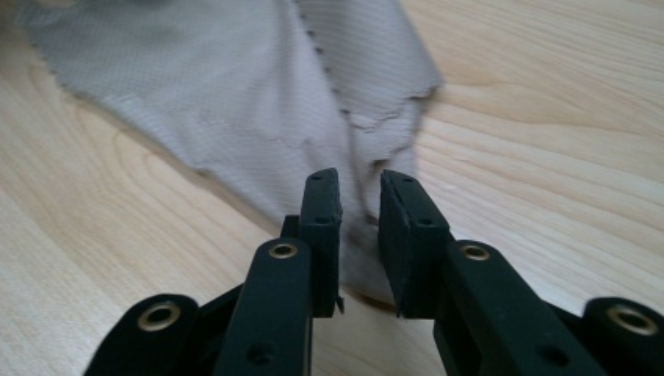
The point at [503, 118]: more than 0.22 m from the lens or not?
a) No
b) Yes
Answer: a
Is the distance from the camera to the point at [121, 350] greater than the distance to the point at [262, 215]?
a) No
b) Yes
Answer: a
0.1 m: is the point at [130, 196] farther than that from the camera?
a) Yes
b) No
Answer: a
